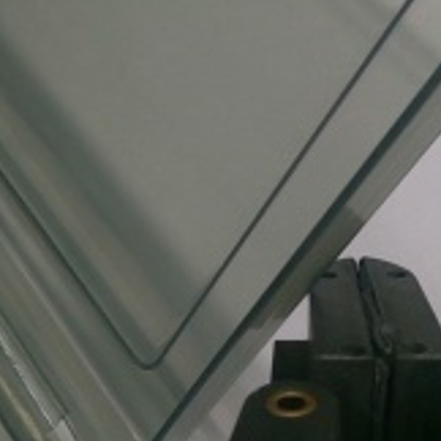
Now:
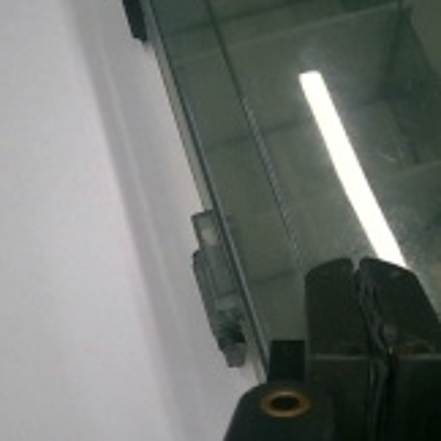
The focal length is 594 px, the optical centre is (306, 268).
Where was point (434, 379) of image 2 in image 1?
on the gripper
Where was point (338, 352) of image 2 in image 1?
on the gripper
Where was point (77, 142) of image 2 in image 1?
out of view
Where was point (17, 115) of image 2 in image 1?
out of view
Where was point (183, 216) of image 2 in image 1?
out of view
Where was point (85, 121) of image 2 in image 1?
out of view
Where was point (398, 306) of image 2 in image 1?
on the gripper
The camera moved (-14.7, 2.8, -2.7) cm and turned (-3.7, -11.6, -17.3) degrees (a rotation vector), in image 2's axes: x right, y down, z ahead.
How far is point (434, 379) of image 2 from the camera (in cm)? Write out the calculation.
In image 1: it moves with the camera, so can't triangulate
Depth by eye ≈ 7.8 cm
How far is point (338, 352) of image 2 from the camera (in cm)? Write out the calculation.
In image 1: it moves with the camera, so can't triangulate
Depth by eye ≈ 7.8 cm
